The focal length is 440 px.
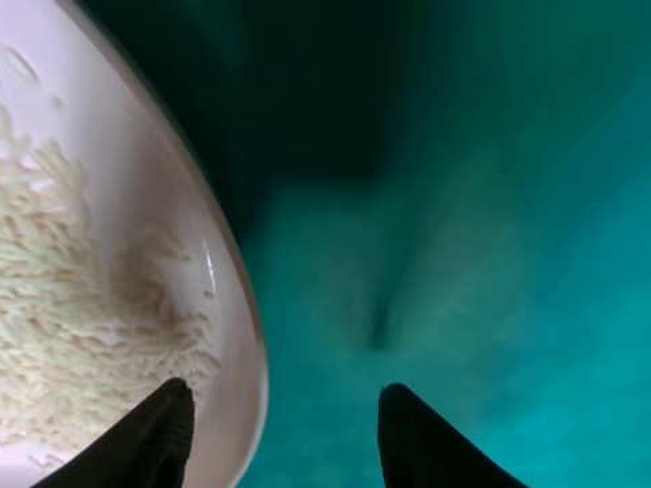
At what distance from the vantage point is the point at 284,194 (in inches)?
3.46

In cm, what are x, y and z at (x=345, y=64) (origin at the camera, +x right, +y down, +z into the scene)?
(0.3, -3.0, 7.5)

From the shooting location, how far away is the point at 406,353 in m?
0.110

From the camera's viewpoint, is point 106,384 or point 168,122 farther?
point 106,384

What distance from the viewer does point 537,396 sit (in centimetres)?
11.7

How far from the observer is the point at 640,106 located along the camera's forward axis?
3.06 inches

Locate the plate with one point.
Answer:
(214, 258)

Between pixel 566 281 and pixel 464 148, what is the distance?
0.039 metres

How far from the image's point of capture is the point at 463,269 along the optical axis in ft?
0.317

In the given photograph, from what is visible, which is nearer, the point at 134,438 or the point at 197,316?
the point at 134,438

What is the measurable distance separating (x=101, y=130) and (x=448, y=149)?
63mm

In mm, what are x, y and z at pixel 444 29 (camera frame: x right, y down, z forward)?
(19, -34, 72)

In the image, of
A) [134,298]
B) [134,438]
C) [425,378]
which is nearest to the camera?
[134,438]

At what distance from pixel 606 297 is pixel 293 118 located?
0.252ft

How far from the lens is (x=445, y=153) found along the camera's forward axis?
83 mm

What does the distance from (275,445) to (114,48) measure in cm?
11.4

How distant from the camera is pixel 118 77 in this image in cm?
7.1

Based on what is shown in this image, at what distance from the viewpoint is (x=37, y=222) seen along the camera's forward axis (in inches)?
3.28
